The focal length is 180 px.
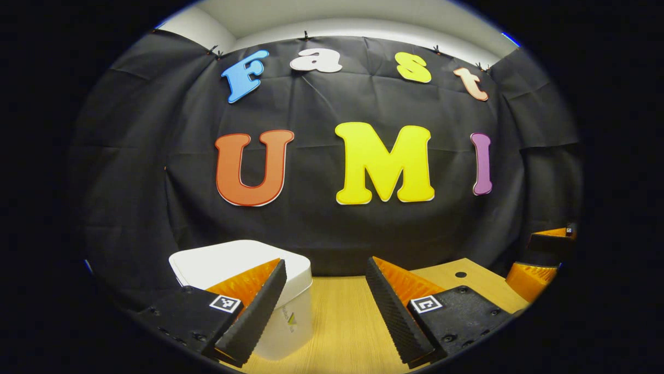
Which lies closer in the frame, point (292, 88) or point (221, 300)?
point (221, 300)

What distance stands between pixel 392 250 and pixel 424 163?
0.372 m

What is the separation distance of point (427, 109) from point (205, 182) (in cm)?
95.1

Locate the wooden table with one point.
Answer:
(342, 328)

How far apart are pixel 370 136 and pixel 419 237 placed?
1.480 feet

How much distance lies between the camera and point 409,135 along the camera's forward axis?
561 millimetres

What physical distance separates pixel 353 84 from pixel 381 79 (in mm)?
131

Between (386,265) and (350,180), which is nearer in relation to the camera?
(386,265)

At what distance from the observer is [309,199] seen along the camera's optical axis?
55.9cm

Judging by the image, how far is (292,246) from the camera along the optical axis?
0.558m

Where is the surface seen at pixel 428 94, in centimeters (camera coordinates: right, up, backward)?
(42.3, 46.5, -58.1)

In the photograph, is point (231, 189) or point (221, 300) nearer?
point (221, 300)

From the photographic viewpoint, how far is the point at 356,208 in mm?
558

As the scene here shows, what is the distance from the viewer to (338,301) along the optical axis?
0.453m

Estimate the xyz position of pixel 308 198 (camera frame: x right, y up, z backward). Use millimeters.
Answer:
(-76, -43, -560)

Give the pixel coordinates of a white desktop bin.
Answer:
(230, 262)

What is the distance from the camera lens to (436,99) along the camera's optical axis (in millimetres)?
581

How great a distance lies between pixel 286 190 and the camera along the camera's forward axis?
1.840ft

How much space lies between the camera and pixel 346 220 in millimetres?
559
